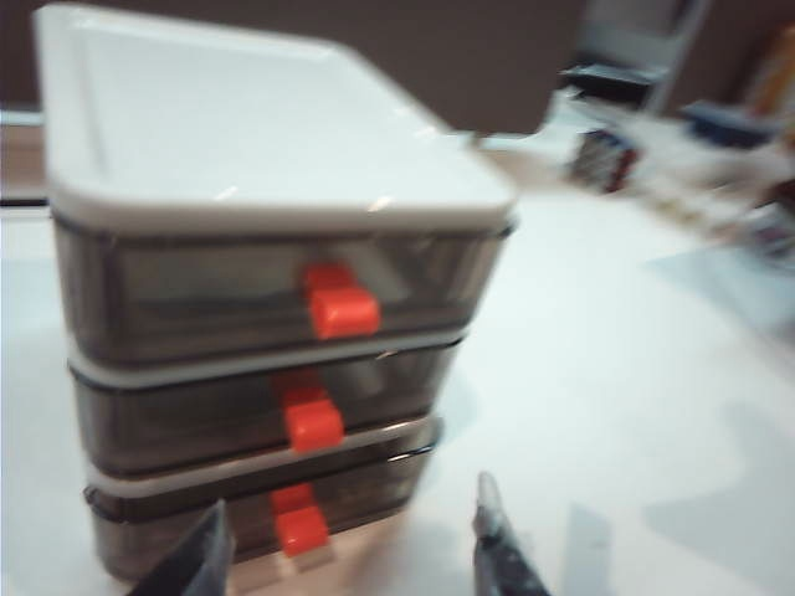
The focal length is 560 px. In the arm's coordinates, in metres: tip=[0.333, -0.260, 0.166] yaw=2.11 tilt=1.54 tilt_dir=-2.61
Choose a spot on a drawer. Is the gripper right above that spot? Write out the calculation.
Drawer: at (272, 311)
Spot straight below the gripper: below the picture
Offset right in the picture ≈ -0.029 m
Offset up in the picture ≈ 0.079 m
Picture right, in the arm's axes = (cos(yaw), sin(yaw)) = (cos(2.11), sin(2.11)) = (-0.513, 0.858)
Picture up, in the arm's axes = (-sin(yaw), cos(yaw)) = (-0.858, -0.513)
Move = offset right · picture right + offset up · picture up = -0.029 · (-0.513, 0.858) + 0.079 · (-0.858, -0.513) = (-0.053, -0.065) m
New position = tip + move = (0.333, -0.260) + (-0.053, -0.065) = (0.280, -0.325) m
Length of the move = √((-0.053)² + (-0.065)²) = 0.084 m
Lined up (within 0.02 m)? 0.084 ≥ 0.02, so no
